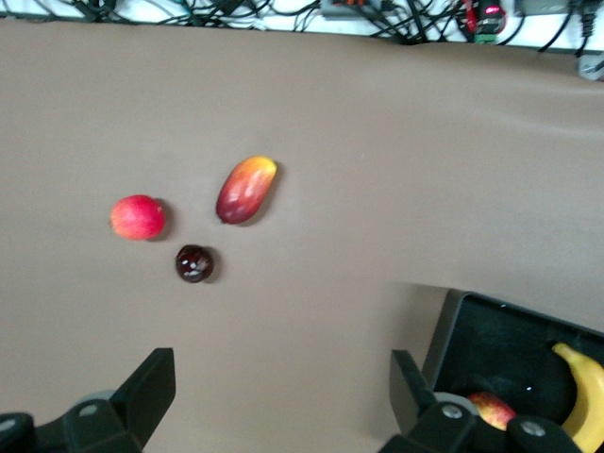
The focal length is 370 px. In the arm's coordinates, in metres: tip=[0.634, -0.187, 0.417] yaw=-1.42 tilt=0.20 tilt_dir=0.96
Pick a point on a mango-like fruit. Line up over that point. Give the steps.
Mango-like fruit: at (246, 188)
Where the gripper would land: (338, 282)
Gap right in the image ~ -0.131 m
Gap up in the image ~ 0.146 m
Image right, in the arm's axes = (cos(yaw), sin(yaw)) = (cos(-1.42), sin(-1.42)) = (0.150, -0.989)
Image up, in the arm's axes = (-sin(yaw), cos(yaw)) = (0.989, 0.150)
Move = gap right * image right + gap up * image up = -0.131 * (0.150, -0.989) + 0.146 * (0.989, 0.150) = (0.125, 0.151) m
Target = tip + move = (0.634, -0.187) + (0.125, 0.151) = (0.759, -0.036) m
Length of the move = sqrt(0.125**2 + 0.151**2) = 0.196 m
Lined up to begin with (within 0.02 m)? 0.196 >= 0.02, so no
